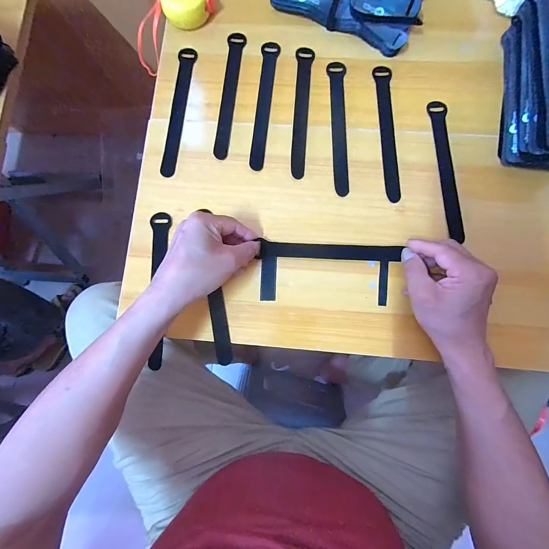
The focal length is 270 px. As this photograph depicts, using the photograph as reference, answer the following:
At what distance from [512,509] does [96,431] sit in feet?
1.31

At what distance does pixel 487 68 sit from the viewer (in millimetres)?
376

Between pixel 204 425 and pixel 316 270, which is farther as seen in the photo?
pixel 204 425

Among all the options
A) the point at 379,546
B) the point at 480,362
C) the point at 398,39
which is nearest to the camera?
the point at 480,362

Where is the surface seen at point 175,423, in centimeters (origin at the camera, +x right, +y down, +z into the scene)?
(-14.0, 21.1, 38.1)

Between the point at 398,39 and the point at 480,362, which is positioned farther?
the point at 398,39

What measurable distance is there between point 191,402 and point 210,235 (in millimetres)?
272

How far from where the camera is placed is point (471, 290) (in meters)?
0.25

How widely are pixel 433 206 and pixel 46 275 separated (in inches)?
46.26

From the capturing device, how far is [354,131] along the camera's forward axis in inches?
14.41

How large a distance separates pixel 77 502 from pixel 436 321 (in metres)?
1.01

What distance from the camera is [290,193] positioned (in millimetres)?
362

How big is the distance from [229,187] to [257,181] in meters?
0.04

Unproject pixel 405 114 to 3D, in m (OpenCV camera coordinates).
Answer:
(0.179, -0.218, 0.366)

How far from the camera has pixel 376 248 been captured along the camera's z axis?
13.66 inches

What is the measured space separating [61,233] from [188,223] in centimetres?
75.0

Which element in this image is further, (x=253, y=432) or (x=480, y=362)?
(x=253, y=432)

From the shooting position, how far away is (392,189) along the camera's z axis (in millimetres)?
352

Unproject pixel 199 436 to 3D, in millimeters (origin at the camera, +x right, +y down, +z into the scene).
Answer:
(-111, 239, 397)

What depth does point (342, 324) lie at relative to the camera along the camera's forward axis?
33.2 centimetres

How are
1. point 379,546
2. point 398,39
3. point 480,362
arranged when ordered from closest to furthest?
point 480,362 → point 379,546 → point 398,39

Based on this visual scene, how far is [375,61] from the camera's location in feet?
1.24

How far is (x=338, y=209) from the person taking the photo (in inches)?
14.01
